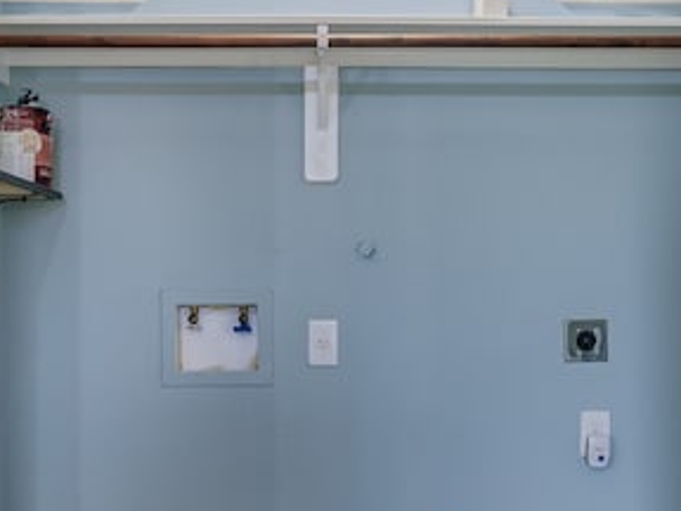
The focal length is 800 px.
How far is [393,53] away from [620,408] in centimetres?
118

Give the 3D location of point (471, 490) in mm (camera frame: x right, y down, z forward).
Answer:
(368, 663, 2287)

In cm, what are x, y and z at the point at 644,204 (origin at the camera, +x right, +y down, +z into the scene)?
(86, -15, 231)

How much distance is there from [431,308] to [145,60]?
1044mm

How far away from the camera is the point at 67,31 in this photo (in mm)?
1996

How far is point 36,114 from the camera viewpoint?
2.01 m

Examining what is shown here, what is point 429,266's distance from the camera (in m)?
2.29

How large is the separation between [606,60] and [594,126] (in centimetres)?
19

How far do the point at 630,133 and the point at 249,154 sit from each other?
1085 millimetres

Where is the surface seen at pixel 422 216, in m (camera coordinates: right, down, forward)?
(0.23, -0.11, 2.29)

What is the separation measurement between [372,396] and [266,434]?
1.05 ft

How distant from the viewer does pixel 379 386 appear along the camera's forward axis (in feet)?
7.48

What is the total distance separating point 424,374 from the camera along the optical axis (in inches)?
90.0

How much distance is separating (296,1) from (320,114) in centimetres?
34

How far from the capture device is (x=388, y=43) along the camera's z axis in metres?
2.04

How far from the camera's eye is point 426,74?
2264 mm

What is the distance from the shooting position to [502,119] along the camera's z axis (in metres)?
2.29

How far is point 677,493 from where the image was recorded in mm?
2314
